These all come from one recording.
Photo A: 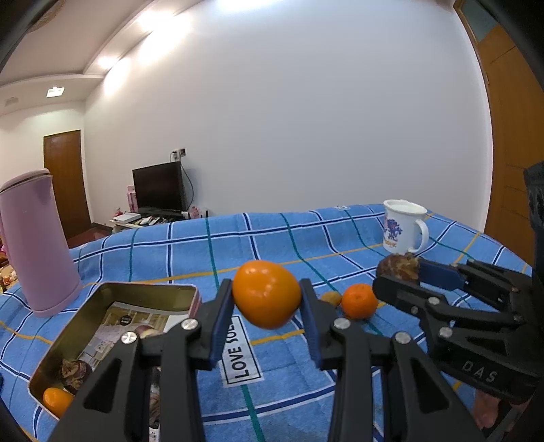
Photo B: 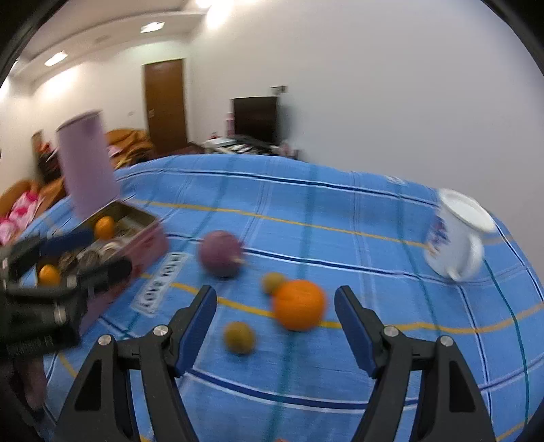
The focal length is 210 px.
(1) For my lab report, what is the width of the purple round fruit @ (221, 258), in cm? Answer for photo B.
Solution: 4.8 cm or so.
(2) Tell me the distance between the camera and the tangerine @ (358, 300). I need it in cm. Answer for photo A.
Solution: I'd estimate 21.3 cm.
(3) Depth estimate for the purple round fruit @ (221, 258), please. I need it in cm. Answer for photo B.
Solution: 20.1 cm, roughly.
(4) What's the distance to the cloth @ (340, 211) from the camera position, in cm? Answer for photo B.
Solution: Around 32.1 cm.
